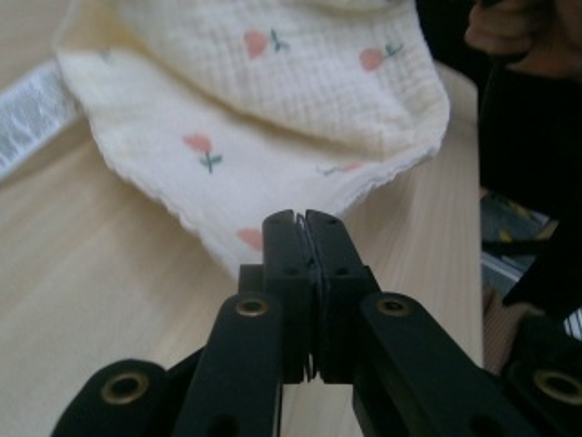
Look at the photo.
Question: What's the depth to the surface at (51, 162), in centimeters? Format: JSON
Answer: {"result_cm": 17.9}

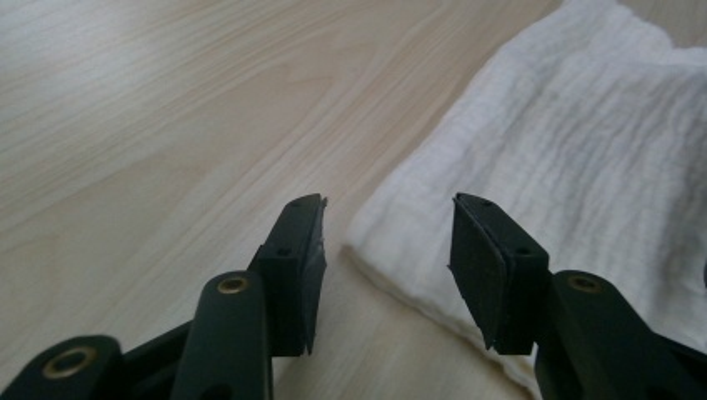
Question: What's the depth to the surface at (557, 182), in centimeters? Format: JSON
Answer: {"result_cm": 17.8}

